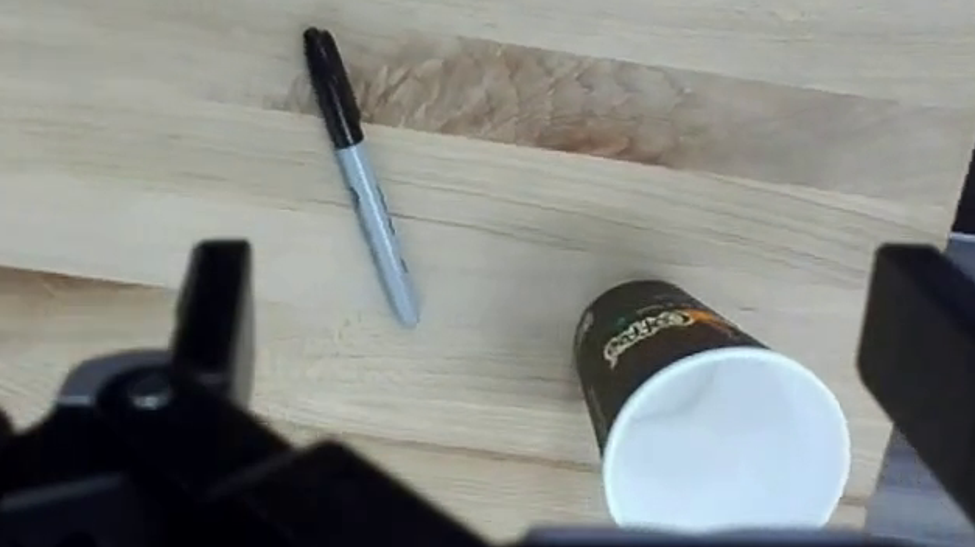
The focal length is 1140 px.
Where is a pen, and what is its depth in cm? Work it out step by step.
Position in the image: (324, 58)
Opposite edges: (313, 28), (408, 326)
Apparent span = sqrt((408 - 313)**2 + (326 - 28)**2) = 313 px
Real span ~ 13.5 cm
Depth = focal length * real span / apparent span = 1140 * 13.5 / 313 = 49.2 cm
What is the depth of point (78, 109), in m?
0.47
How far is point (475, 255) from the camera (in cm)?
49.5
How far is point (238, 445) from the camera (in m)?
0.10
